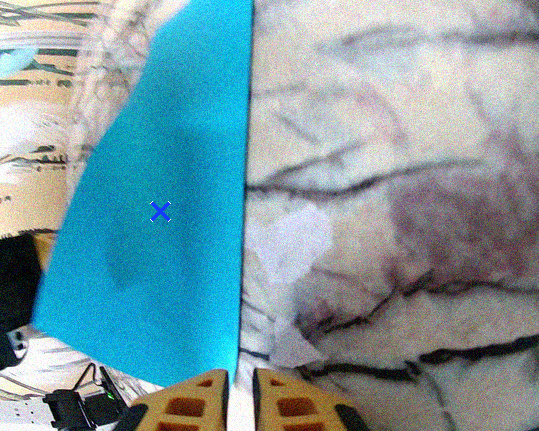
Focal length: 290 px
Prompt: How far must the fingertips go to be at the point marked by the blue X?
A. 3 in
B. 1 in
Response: A

